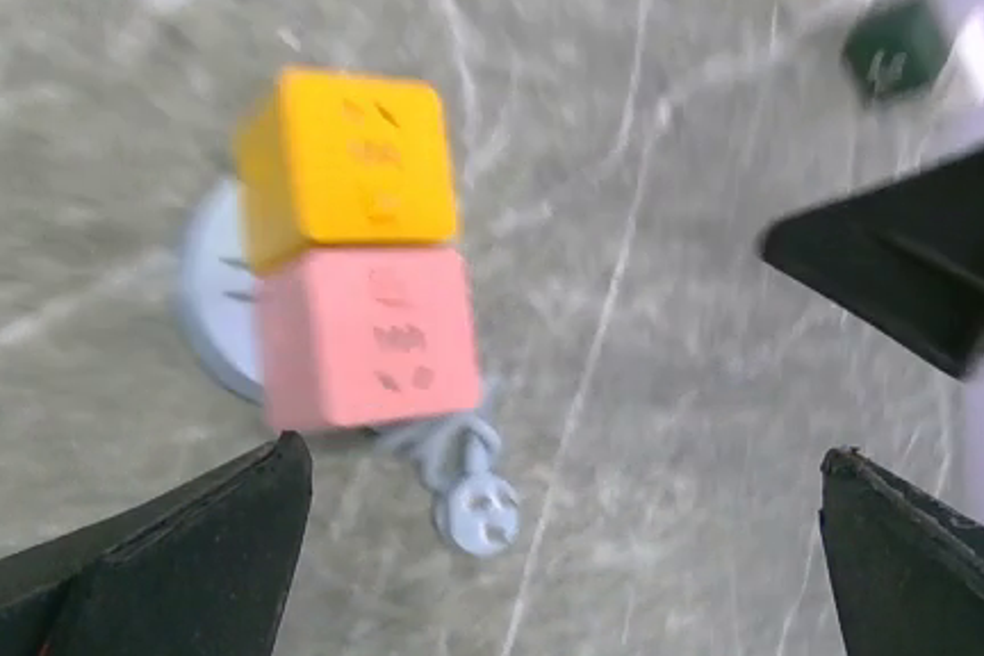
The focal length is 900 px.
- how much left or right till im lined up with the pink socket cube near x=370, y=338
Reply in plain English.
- The left/right displacement of the pink socket cube near x=370, y=338 relative to the tool tip is 7.2 cm to the left.
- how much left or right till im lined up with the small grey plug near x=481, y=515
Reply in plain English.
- The left/right displacement of the small grey plug near x=481, y=515 relative to the tool tip is 5.2 cm to the left.
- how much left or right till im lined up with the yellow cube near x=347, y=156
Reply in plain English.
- The left/right displacement of the yellow cube near x=347, y=156 relative to the tool tip is 8.1 cm to the left.
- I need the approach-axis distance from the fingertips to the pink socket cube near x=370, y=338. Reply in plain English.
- Along the tool axis, the pink socket cube near x=370, y=338 sits beyond the tool tip by 11.4 cm.
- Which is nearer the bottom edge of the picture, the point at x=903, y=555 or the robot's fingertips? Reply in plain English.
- The point at x=903, y=555 is closer to the bottom edge than the robot's fingertips.
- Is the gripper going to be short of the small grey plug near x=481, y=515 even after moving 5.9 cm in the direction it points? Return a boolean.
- true
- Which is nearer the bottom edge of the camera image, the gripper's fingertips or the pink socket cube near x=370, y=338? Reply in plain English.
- The gripper's fingertips are closer to the bottom edge than the pink socket cube near x=370, y=338.
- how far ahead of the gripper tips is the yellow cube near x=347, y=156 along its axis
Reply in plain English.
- Projected onto the approach axis, the distance from the fingertips to the yellow cube near x=347, y=156 comes to 16.3 cm.
